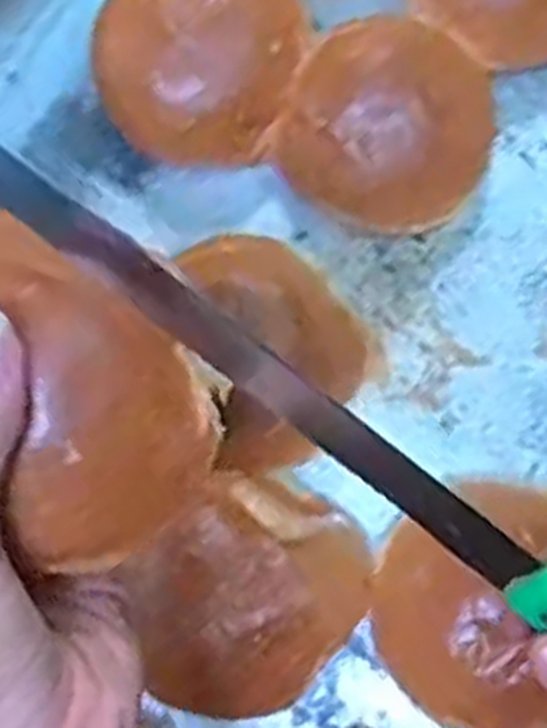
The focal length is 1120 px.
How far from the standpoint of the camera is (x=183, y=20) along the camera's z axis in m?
0.524

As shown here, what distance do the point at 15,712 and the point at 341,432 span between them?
0.371 feet

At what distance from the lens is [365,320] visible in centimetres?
53.6

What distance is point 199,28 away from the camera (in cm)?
52.3

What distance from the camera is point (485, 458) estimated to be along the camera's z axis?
0.512m

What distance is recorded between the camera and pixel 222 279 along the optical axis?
1.639 feet

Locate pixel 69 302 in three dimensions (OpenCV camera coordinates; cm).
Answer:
(-5.5, -1.7, 30.9)

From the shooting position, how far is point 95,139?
567 mm

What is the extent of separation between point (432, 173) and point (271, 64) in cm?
9.3

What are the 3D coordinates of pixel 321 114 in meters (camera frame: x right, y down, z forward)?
(0.023, -0.115, 0.517)

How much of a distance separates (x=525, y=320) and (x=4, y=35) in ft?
0.953

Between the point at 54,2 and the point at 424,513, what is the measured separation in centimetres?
37.0

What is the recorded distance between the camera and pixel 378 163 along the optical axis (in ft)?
1.682

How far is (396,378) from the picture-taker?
525 millimetres

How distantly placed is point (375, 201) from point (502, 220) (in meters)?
0.069

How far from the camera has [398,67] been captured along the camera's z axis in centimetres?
51.2

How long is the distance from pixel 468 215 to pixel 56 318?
0.290 m

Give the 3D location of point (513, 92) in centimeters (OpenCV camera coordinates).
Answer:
(12.1, -13.7, 55.5)
